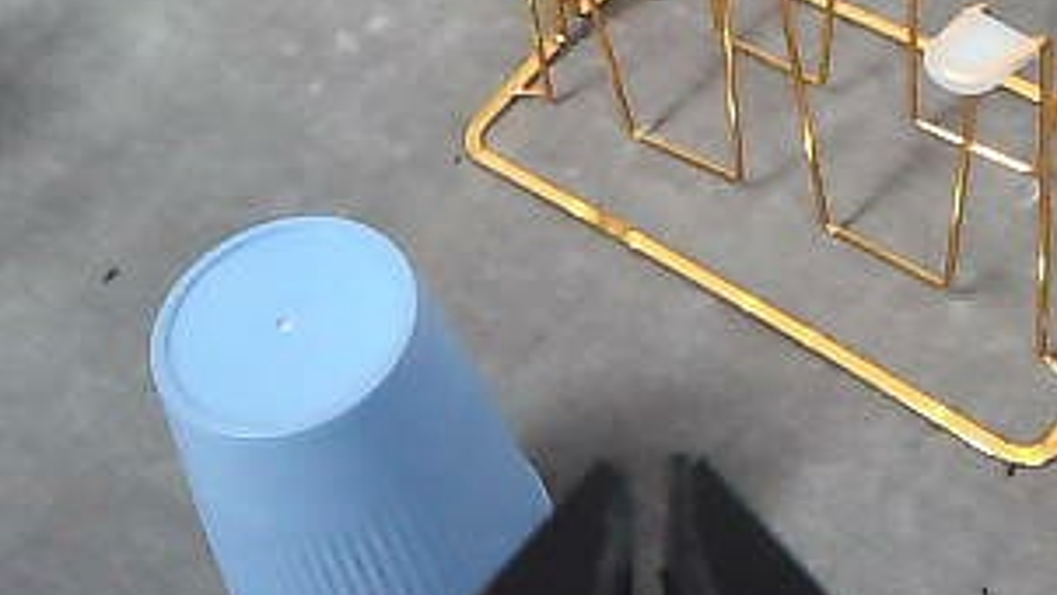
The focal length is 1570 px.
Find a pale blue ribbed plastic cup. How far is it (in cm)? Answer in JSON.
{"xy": [369, 491], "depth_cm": 32.3}
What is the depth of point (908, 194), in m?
0.515
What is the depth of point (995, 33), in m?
0.362
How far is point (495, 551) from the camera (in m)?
0.367
